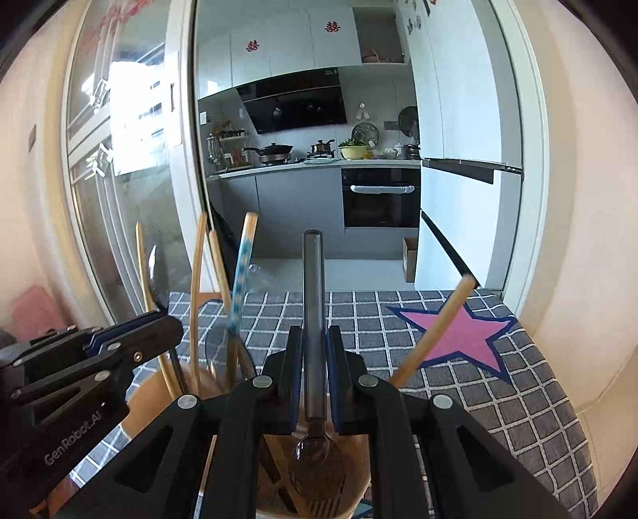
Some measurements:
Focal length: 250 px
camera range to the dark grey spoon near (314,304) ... 12.9 cm
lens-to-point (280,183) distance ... 180.0 cm
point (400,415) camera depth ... 6.2 cm
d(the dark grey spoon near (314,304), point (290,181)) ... 180.2 cm
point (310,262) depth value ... 13.7 cm
